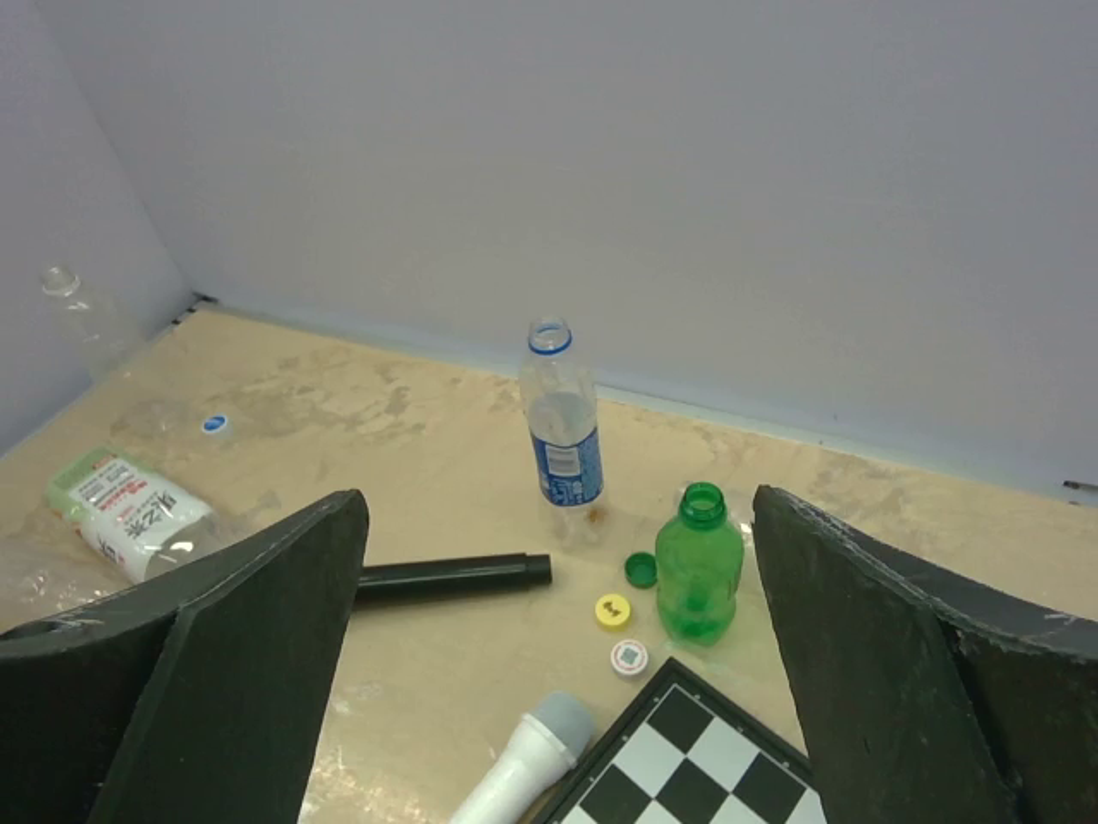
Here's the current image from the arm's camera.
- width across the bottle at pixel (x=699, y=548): 5.7cm
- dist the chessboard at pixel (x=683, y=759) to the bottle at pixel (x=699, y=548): 14.4cm
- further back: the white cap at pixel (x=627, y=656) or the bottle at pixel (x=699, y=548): The white cap
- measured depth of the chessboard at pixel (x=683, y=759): 45.2cm
